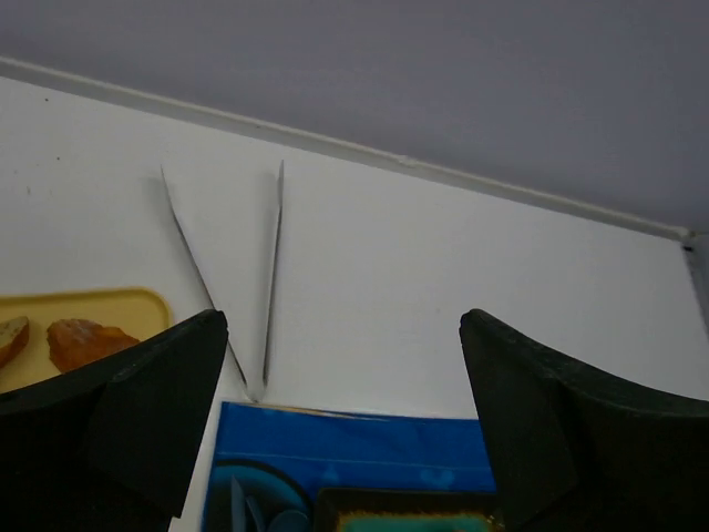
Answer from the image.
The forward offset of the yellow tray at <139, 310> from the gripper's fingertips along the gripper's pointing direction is 15.6 cm.
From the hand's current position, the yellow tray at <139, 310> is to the left.
